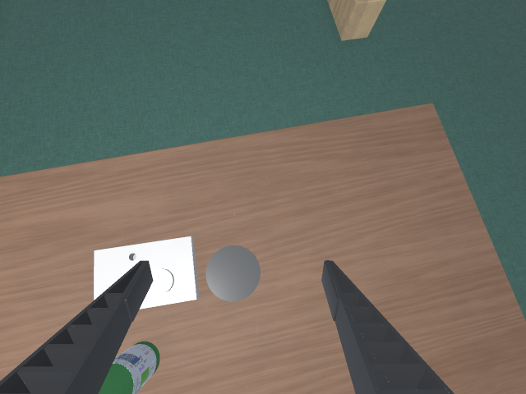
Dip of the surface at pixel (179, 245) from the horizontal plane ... 0 degrees
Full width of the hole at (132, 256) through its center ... 11 mm
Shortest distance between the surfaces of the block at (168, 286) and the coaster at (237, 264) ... 15 mm
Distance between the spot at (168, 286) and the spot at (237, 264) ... 107 mm
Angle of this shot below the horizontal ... 75 degrees
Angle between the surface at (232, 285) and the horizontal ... 0 degrees
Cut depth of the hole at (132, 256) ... 16 mm
